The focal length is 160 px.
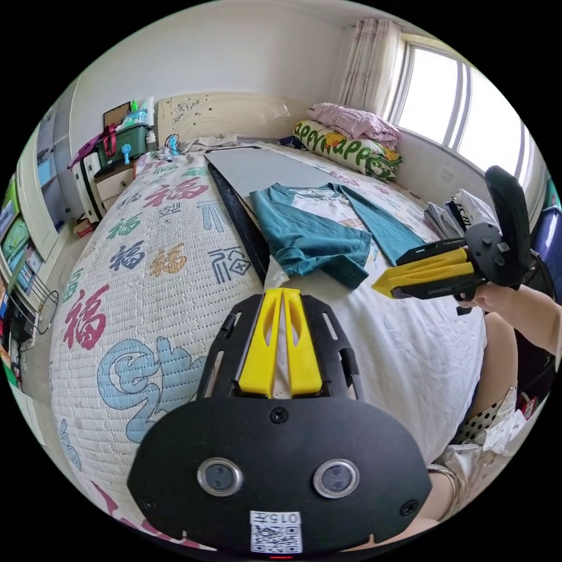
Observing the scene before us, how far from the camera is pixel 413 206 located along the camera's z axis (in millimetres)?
897

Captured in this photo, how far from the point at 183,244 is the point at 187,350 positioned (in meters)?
0.223

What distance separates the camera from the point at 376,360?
0.201m

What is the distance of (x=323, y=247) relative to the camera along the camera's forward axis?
293mm

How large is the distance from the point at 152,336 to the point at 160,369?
52 millimetres

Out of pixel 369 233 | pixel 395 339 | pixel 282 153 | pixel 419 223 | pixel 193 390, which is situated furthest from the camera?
pixel 282 153

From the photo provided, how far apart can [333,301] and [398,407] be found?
0.191m

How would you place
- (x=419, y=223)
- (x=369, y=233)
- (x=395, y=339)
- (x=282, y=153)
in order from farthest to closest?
(x=282, y=153)
(x=419, y=223)
(x=369, y=233)
(x=395, y=339)

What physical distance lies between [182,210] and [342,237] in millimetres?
442

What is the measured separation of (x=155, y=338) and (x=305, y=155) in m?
1.791

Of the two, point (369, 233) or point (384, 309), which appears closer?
point (384, 309)

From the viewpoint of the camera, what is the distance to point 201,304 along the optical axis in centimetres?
23.6

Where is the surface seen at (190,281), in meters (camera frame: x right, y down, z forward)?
(-0.159, -0.012, 0.256)

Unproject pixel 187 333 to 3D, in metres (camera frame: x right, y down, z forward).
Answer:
(-0.137, 0.064, 0.206)

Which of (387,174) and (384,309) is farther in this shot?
(387,174)

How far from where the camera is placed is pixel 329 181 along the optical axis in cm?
65.4

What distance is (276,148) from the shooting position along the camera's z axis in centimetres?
133.0

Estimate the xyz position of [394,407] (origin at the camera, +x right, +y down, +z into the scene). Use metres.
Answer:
(0.152, 0.163, 0.161)

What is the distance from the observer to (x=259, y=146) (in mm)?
1307

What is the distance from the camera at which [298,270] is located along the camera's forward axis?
0.787 feet

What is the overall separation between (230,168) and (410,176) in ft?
6.039

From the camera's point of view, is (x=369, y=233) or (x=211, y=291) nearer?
(x=211, y=291)

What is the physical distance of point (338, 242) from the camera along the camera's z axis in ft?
1.040
